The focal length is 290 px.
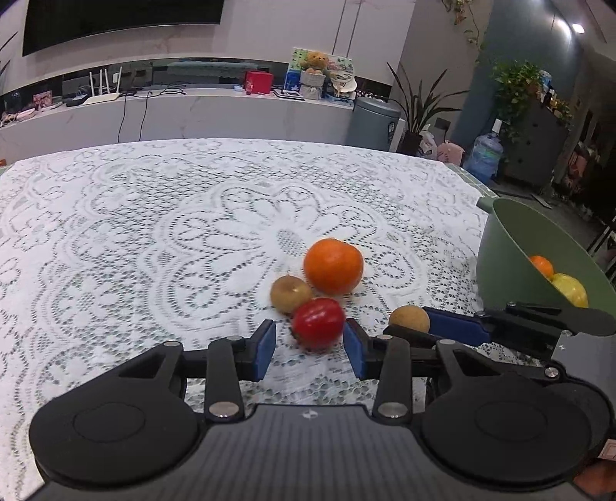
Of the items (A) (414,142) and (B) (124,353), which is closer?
(B) (124,353)

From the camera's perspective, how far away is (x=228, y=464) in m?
0.043

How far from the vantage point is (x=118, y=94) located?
1.090m

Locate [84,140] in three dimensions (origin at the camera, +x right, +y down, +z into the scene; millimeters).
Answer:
(-1176, -613, 1063)

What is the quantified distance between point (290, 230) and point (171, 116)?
1.335 m

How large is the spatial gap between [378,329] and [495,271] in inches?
4.51

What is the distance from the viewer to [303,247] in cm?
25.9

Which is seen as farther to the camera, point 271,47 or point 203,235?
point 271,47

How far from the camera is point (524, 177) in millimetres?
2350

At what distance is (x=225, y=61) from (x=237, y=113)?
410 millimetres

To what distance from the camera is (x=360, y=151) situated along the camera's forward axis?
0.515 m

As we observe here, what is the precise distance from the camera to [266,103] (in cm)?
133.5

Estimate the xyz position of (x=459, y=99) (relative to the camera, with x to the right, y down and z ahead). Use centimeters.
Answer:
(125.1, -132.2, 190.1)

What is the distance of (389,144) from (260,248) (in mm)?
1442

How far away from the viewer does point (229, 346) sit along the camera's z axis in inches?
3.91

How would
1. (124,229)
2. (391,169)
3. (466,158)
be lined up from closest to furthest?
(124,229)
(391,169)
(466,158)

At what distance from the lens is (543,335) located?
12.0 cm

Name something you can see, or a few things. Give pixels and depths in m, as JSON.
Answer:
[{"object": "large orange", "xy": [333, 265], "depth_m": 0.197}]
